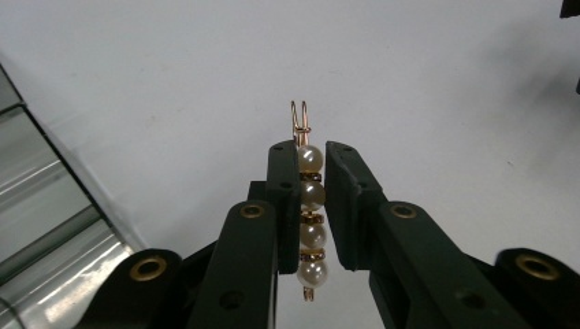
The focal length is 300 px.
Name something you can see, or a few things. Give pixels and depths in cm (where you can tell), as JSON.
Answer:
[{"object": "clear box", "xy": [43, 226]}, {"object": "pearl hair clip", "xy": [311, 199], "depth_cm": 10.3}]

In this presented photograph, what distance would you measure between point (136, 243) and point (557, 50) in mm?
417

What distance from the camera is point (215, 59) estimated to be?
236mm

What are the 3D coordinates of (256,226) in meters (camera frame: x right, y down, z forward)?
(-0.008, 0.014, 0.069)

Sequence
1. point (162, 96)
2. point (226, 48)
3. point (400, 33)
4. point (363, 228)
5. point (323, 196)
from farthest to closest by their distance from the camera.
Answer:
point (400, 33), point (226, 48), point (162, 96), point (323, 196), point (363, 228)

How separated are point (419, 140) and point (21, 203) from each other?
259 mm

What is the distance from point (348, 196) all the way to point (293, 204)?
0.016m

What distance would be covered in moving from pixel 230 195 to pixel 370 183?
0.116 m

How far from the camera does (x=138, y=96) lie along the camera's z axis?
210 mm

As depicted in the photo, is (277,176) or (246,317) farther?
(277,176)

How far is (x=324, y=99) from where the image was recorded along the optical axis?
23.0cm

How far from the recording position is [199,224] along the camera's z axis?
6.80 inches

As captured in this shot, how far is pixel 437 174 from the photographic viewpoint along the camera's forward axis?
211 millimetres

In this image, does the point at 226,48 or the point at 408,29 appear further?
the point at 408,29

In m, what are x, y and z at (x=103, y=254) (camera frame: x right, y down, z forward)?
(-0.101, 0.048, 0.159)

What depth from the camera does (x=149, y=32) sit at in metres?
0.243

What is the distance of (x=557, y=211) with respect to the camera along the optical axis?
209 mm

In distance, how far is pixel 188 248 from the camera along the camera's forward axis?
165mm
